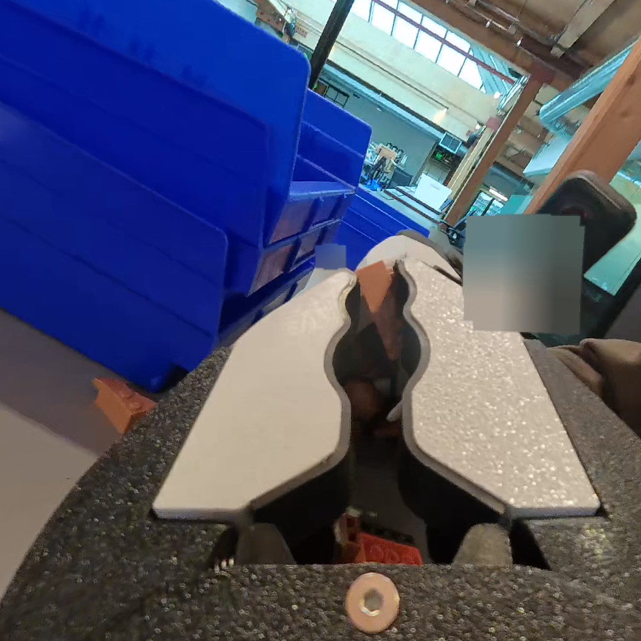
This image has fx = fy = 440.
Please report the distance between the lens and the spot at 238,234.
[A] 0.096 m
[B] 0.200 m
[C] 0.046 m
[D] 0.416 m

B

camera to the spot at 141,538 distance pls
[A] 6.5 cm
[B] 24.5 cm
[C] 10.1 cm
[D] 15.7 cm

A

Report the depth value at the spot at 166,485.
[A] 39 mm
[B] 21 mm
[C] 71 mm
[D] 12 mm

C

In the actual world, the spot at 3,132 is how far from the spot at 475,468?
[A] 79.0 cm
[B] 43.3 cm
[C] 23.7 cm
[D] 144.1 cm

C

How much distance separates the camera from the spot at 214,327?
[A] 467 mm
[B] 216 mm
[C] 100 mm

B

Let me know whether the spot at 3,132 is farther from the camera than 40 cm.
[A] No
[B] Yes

A

